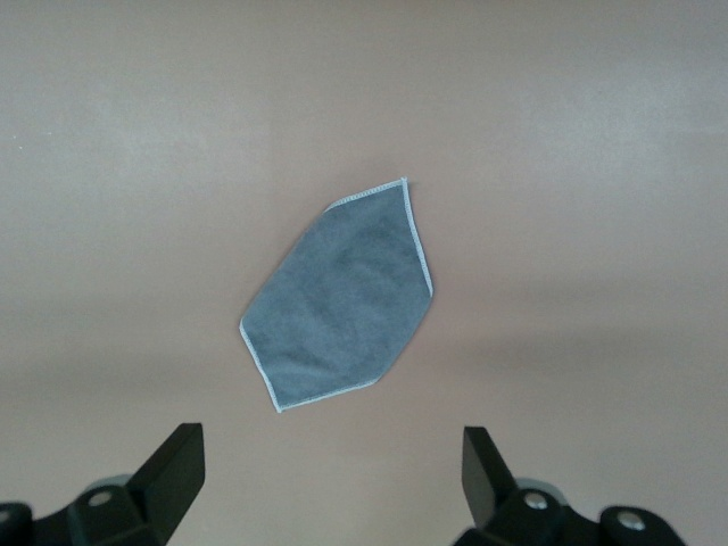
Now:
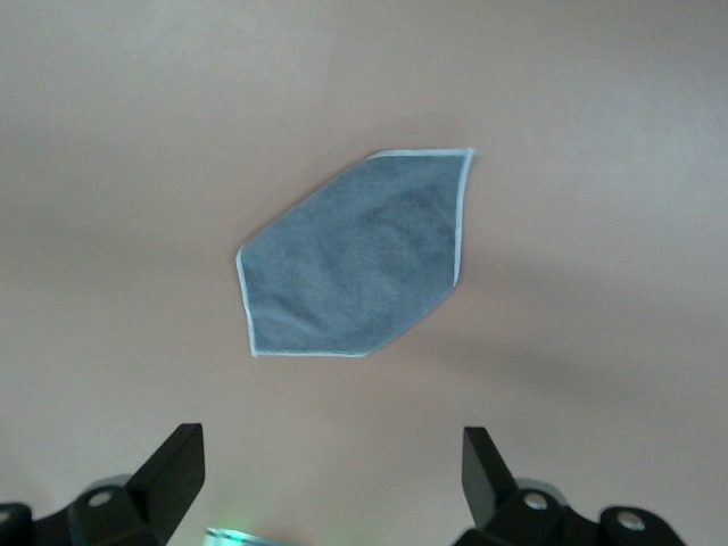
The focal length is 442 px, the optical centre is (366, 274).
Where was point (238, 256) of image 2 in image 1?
[241, 327]
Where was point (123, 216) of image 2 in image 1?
[137, 322]
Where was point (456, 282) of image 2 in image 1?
[432, 292]
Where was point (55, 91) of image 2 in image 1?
[62, 238]
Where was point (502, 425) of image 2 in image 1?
[522, 411]
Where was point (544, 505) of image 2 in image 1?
on the gripper
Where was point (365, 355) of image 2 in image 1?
[376, 382]
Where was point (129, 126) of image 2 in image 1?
[125, 247]
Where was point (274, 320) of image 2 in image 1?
[288, 374]
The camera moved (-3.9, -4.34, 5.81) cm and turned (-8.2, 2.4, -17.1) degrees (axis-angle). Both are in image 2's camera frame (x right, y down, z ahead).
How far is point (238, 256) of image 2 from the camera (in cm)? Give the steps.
In image 1: (241, 327)
Lens distortion: small
With the camera's turn undone = (241, 327) rotated by (8.2, -2.4, 17.1) degrees = (220, 222)
Shift in y = 222 − 256 = -34 px
Pixels from centre = 222 − 274 = -52 px
Depth = (focal length × move down − pixels from centre × move ahead) / shift = (442 × (-4.34) − (-52) × 5.81) / (-34) = (-1918.28 − (-302.12)) / (-34) = -1616.16 / (-34) = 47.5 cm
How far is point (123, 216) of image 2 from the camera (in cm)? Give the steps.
In image 1: (137, 322)
Lens distortion: small
With the camera's turn undone = (137, 322) rotated by (8.2, -2.4, 17.1) degrees = (117, 186)
Shift in y = 186 − 216 = -30 px
Pixels from centre = 186 − 274 = -88 px
Depth = (focal length × move down − pixels from centre × move ahead) / shift = (442 × (-4.34) − (-88) × 5.81) / (-30) = (-1918.28 − (-511.28)) / (-30) = -1407 / (-30) = 46.9 cm
